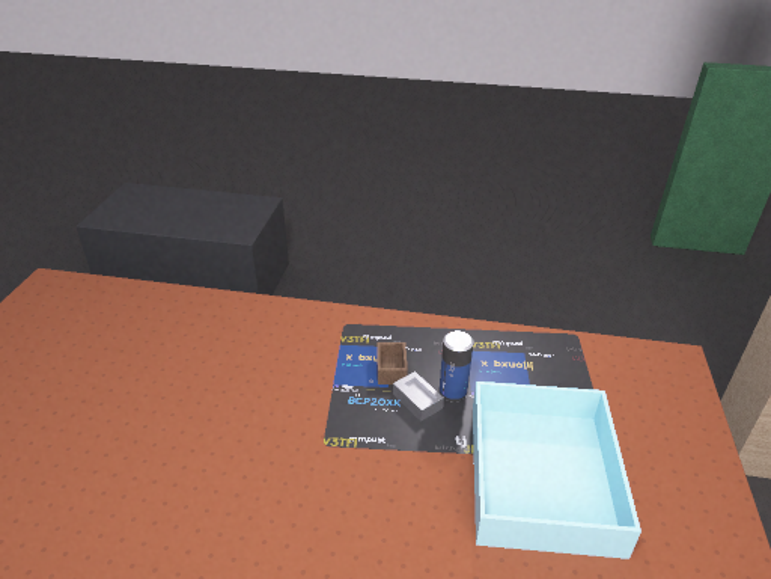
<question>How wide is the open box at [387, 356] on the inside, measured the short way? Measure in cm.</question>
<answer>4.5</answer>
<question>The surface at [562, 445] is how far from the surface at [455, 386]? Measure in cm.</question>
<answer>20.9</answer>
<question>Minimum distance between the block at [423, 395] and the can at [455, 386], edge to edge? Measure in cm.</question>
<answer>1.4</answer>
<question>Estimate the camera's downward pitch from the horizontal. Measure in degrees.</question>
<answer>37</answer>
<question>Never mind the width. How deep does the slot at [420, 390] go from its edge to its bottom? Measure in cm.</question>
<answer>1.0</answer>
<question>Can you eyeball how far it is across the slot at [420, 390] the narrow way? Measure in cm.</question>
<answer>2.6</answer>
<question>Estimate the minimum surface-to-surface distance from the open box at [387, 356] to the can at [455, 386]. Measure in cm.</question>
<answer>6.2</answer>
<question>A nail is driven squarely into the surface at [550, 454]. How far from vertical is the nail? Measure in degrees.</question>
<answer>0</answer>
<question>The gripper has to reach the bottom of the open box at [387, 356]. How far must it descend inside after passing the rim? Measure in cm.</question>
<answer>3.2</answer>
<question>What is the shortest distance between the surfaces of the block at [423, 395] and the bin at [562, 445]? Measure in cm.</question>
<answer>5.4</answer>
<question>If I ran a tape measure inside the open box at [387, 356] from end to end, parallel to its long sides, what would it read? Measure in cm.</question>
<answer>6.8</answer>
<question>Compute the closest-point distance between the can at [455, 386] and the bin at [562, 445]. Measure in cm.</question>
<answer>2.4</answer>
